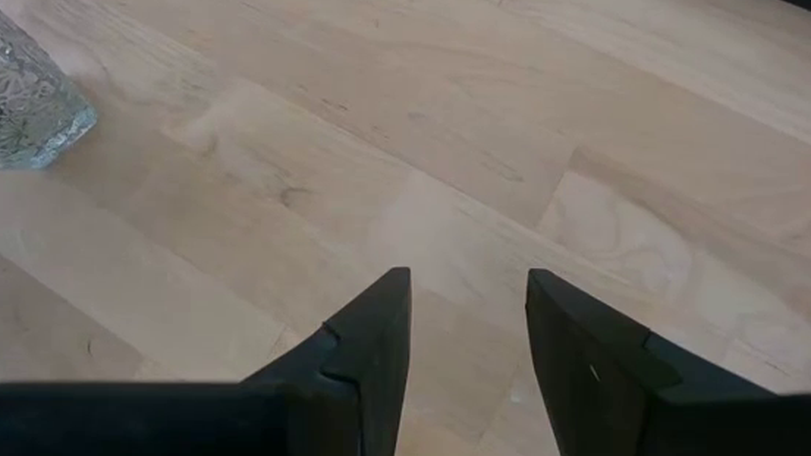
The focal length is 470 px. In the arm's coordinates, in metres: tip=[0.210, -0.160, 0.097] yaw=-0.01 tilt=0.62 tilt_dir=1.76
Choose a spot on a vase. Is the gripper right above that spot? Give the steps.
Vase: pixel (25, 113)
Where the gripper would land: (486, 300)
Offset right in the image ≈ -0.200 m
Offset up in the image ≈ 0.079 m
Image right, in the arm's axes = (cos(yaw), sin(yaw)) = (cos(-0.01), sin(-0.01)) = (1.000, -0.010)
Image up, in the arm's axes = (-sin(yaw), cos(yaw)) = (0.010, 1.000)
Move = offset right × image right + offset up × image up = -0.200 × (1.000, -0.010) + 0.079 × (0.010, 1.000) = (-0.199, 0.081) m
Target = tip + move = (0.210, -0.160) + (-0.199, 0.081) = (0.011, -0.079) m
Distance to move = √((-0.199)² + 0.081²) = 0.215 m
Lined up (within 0.02 m)? 0.215 ≥ 0.02, so no
